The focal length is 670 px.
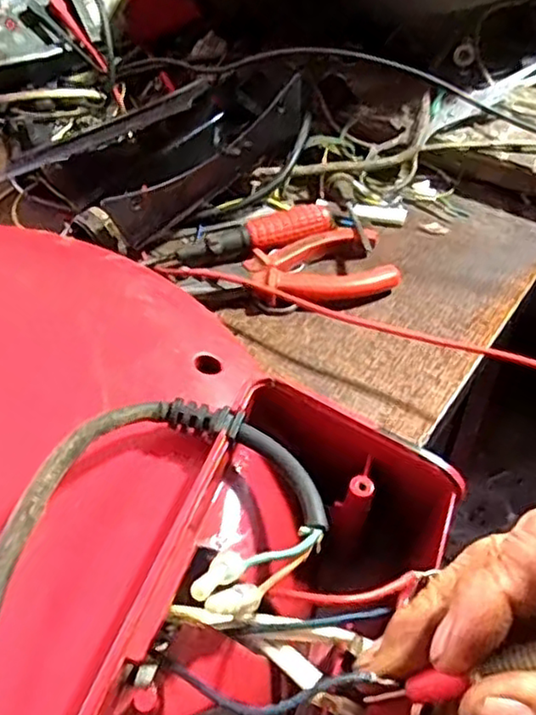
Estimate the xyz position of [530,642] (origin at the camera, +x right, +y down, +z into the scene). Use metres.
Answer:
(0.070, 0.076, 0.180)

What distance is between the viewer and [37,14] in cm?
50.2

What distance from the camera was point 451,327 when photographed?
1.262ft

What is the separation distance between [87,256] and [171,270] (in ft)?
0.280

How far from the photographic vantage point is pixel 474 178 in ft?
1.513

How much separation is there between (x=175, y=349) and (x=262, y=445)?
2.60 inches

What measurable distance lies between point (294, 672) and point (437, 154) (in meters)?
0.360

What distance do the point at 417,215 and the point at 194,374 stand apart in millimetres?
241

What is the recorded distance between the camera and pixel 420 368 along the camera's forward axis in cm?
36.6

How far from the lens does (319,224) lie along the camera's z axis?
1.389 ft

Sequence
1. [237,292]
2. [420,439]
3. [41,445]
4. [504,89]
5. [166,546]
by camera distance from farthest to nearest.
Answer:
[504,89], [237,292], [420,439], [41,445], [166,546]

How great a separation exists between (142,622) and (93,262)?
0.178 metres

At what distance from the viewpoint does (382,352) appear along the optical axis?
1.222 ft

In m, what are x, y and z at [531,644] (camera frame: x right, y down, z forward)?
(0.069, 0.075, 0.177)

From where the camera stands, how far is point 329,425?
253mm

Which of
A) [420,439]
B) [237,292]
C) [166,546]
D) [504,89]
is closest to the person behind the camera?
[166,546]

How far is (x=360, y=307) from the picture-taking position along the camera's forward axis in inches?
15.49

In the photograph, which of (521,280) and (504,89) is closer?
(521,280)

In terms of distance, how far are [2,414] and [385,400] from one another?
18.8 cm

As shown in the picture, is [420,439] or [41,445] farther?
[420,439]

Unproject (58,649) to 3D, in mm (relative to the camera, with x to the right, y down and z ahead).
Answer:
(-66, 92, 215)

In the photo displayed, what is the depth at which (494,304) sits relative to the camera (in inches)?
15.66
